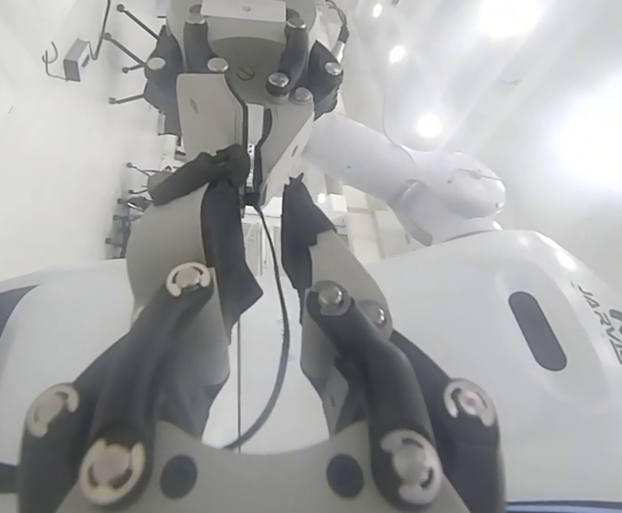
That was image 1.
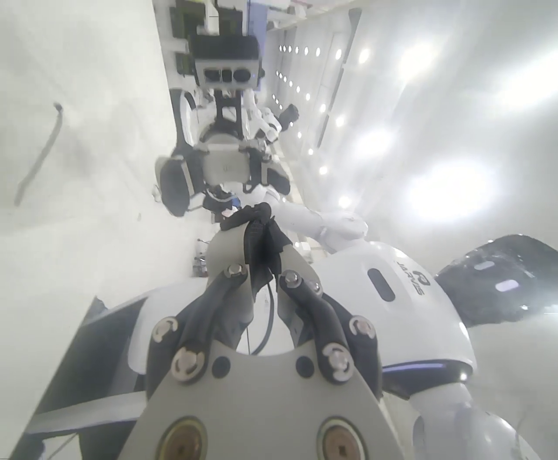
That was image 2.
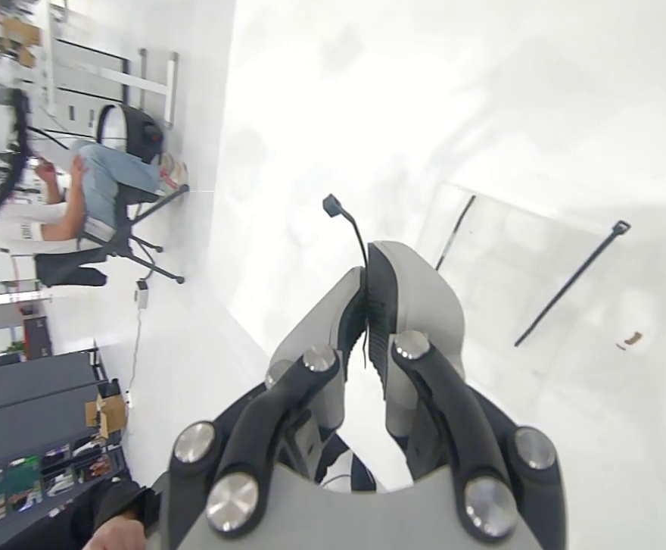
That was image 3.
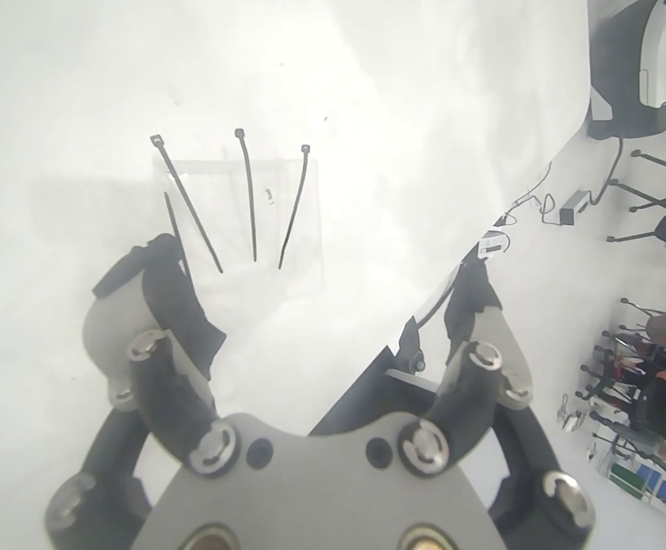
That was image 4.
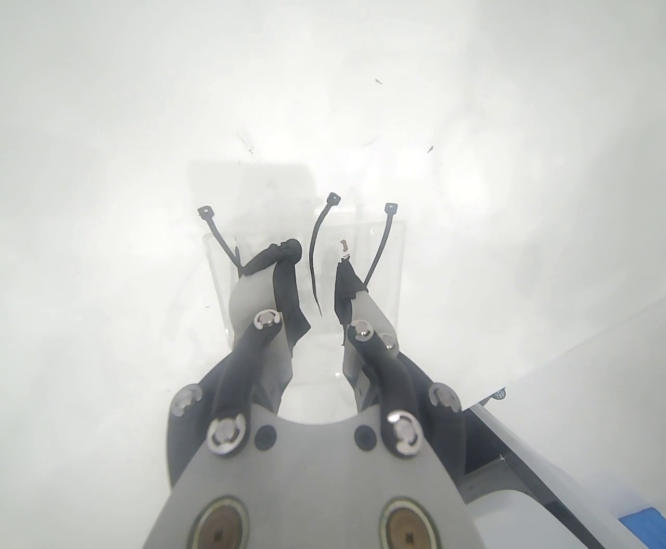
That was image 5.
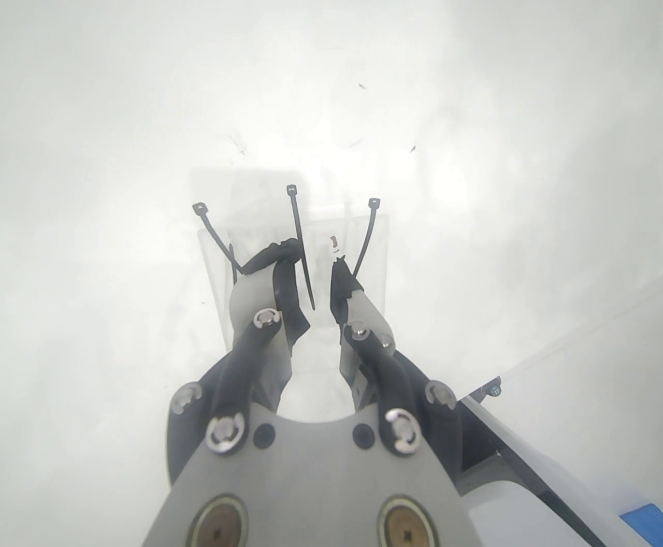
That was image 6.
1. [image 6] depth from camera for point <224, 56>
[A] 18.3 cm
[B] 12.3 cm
B
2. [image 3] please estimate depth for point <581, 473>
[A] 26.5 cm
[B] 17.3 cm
B
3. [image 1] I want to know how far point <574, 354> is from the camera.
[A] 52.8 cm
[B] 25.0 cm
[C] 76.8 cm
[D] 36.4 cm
D
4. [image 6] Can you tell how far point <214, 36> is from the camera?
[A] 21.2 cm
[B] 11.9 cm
B
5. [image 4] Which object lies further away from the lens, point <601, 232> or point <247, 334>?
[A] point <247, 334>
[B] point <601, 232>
B
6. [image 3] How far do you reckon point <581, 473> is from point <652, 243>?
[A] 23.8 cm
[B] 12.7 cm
B
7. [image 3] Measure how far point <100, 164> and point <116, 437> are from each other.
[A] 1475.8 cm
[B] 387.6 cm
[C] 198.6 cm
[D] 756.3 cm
B
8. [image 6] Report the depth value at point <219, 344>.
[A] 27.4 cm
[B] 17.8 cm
B
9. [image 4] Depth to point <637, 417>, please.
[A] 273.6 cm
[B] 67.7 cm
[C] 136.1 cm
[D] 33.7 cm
A
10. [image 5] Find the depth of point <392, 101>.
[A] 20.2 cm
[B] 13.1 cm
B
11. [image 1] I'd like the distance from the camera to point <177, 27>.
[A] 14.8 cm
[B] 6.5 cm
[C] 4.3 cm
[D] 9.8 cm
A
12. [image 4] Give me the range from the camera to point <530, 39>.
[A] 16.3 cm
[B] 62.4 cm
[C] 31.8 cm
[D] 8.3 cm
C
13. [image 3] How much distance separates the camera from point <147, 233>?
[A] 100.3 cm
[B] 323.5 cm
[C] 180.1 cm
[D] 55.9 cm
B
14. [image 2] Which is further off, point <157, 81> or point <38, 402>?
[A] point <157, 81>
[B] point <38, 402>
A
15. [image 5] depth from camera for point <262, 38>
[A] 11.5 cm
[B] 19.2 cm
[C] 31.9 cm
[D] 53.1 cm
A
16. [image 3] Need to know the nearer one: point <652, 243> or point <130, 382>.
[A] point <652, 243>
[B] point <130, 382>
A
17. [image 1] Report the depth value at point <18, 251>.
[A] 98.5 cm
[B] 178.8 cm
B
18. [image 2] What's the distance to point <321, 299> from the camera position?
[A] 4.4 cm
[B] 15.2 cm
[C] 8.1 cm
C
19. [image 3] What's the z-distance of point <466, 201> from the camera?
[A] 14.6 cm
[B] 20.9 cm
B
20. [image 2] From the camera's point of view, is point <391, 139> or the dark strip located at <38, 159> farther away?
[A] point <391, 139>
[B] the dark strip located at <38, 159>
A
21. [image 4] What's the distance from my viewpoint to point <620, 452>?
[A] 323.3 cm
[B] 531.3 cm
A
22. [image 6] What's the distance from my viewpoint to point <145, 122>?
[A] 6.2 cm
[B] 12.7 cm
B
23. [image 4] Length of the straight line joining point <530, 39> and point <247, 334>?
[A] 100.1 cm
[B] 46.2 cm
B
